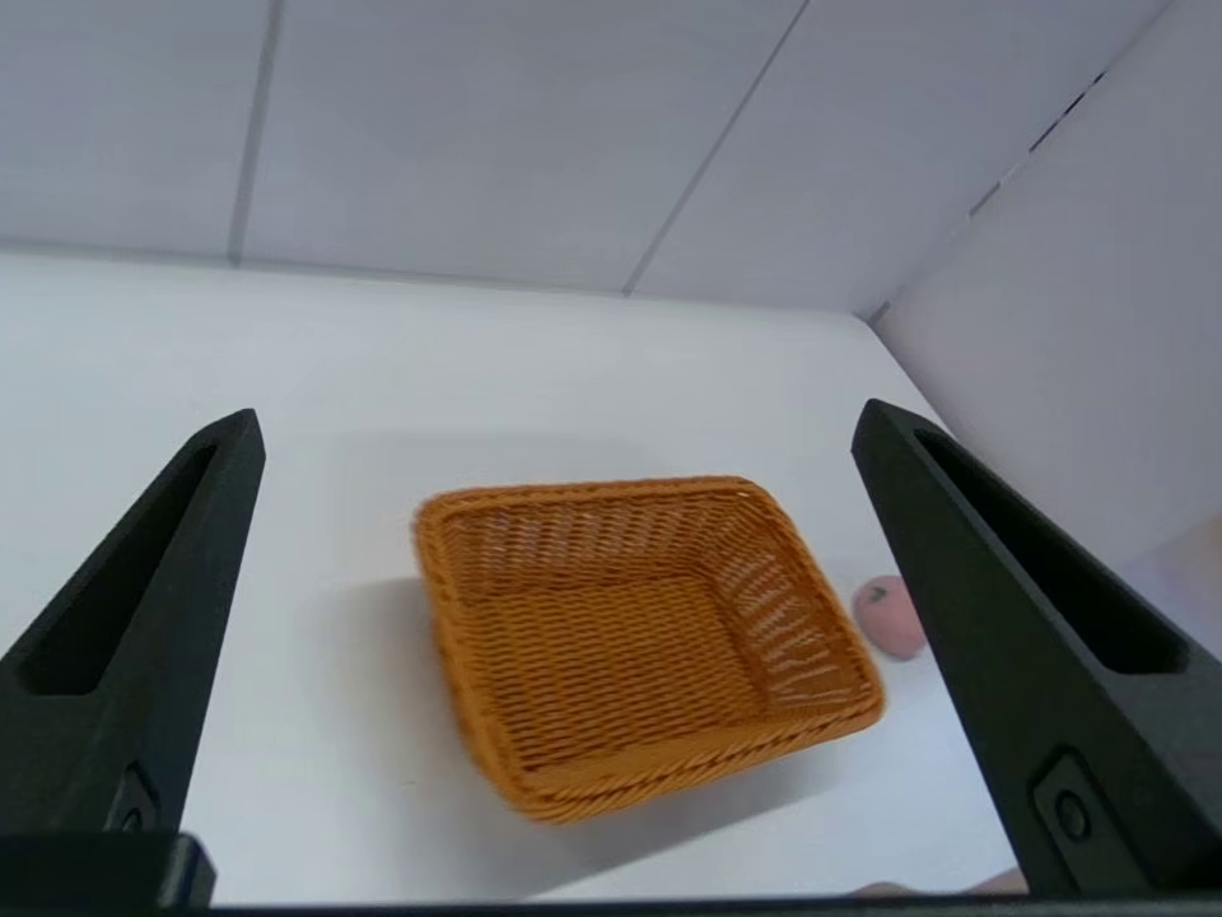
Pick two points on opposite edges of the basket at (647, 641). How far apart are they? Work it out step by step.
True size: about 18.9 cm
Opposite edges: (608, 483), (691, 785)
Apparent size = sqrt((691 - 608)^2 + (785 - 483)^2) = 313 px
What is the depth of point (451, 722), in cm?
50.0
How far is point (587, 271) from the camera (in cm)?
82.0
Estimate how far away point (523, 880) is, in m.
0.46
